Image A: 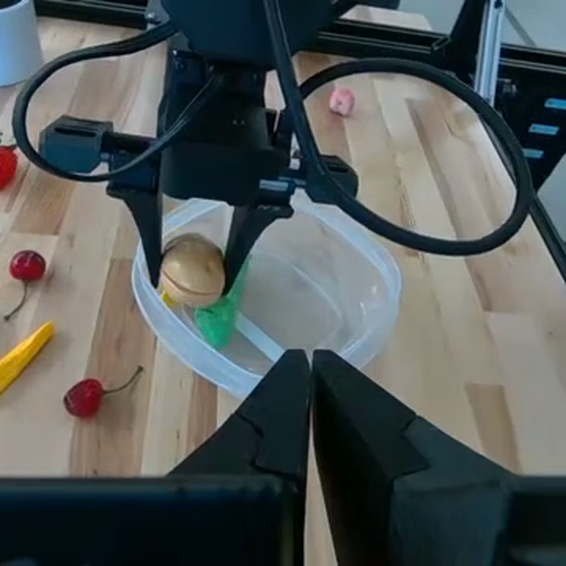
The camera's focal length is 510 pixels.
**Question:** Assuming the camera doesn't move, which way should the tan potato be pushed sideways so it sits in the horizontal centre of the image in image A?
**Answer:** Right.

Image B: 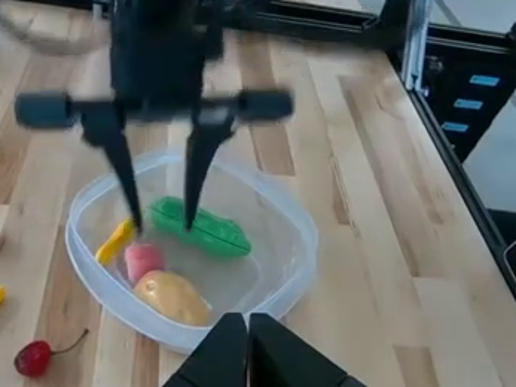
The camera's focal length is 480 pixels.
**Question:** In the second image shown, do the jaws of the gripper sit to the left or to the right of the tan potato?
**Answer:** Right.

